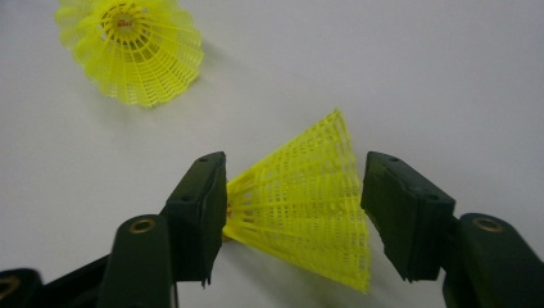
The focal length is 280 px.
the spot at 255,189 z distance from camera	5 in
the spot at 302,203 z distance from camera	4 in
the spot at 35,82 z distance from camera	8 in
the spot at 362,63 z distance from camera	7 in
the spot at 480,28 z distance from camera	7 in
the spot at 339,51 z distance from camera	7 in
